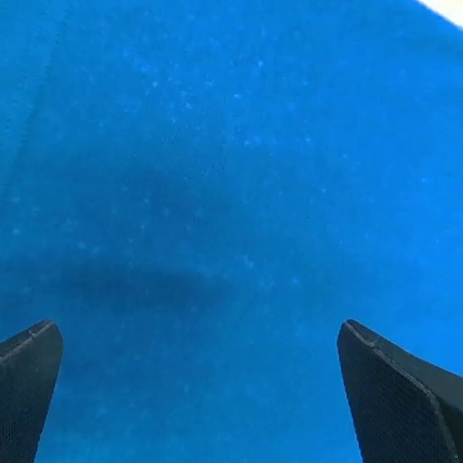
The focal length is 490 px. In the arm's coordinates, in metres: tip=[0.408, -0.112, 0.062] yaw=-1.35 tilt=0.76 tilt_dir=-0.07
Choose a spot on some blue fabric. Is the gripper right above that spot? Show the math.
Blue fabric: at (202, 164)
Spot straight below the gripper: (170, 300)
Error right in the image ≈ 0.013 m
Error up in the image ≈ 0.051 m
Image right, in the arm's axes = (cos(yaw), sin(yaw)) = (cos(-1.35), sin(-1.35)) = (0.219, -0.976)
Image up, in the arm's axes = (-sin(yaw), cos(yaw)) = (0.976, 0.219)
Move = error right × image right + error up × image up = 0.013 × (0.219, -0.976) + 0.051 × (0.976, 0.219) = (0.053, -0.002) m
Target = tip + move = (0.408, -0.112) + (0.053, -0.002) = (0.461, -0.114) m
Distance to move = √(0.053² + (-0.002)²) = 0.053 m
Lined up (within 0.02 m)? 0.053 ≥ 0.02, so no
